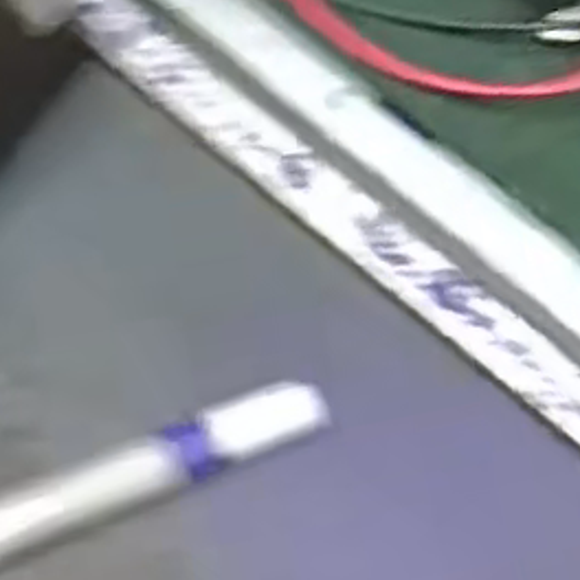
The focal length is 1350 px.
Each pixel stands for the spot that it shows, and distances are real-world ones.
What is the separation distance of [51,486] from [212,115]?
0.120m

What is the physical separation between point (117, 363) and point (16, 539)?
57 millimetres

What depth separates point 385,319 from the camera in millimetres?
392

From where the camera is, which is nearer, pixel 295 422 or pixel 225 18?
pixel 295 422

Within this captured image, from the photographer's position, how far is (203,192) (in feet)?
1.332

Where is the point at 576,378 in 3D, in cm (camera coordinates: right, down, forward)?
(8.2, 2.5, 38.2)

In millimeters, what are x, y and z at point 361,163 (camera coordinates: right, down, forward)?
(21, -38, 403)

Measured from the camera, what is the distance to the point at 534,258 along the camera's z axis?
1.283 ft

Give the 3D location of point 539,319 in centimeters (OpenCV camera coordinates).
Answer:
(7.2, 0.9, 38.7)

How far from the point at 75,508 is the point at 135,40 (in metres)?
0.144

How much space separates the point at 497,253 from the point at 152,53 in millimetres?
123

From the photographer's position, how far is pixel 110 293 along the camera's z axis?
399 millimetres

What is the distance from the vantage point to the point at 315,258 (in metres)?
0.398

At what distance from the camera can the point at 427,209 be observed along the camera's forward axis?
396mm

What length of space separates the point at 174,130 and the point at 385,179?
6.6cm

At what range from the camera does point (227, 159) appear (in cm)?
40.5

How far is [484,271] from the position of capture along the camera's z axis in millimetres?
390

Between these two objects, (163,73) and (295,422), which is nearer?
(295,422)

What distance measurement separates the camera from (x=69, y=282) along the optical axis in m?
0.400

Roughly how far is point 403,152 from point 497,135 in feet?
0.098
